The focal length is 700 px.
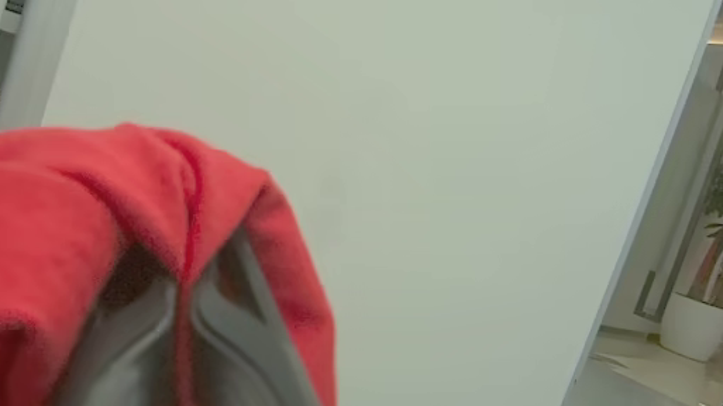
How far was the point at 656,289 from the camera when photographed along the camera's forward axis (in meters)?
4.711

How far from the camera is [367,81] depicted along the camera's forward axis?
746 mm

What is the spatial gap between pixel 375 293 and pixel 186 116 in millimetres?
352

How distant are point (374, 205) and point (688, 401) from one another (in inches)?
148.99

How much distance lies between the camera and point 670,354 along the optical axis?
4.713m

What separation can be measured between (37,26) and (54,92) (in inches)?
2.17

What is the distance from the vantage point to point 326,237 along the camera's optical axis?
766 mm

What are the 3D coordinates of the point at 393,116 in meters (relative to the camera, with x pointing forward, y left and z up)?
(0.789, -0.033, 0.095)

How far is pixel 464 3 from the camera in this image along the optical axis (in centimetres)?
81.2

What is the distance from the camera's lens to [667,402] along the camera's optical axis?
13.085ft

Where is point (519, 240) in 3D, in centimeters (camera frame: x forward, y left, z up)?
(102.5, -20.1, -4.8)

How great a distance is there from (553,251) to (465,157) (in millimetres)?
270

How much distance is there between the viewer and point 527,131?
96.4 centimetres

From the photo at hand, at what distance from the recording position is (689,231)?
4.619 meters

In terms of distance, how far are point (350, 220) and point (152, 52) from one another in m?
0.312

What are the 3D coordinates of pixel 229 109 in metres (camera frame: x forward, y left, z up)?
(0.637, 0.120, 0.087)

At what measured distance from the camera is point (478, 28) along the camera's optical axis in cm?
84.1
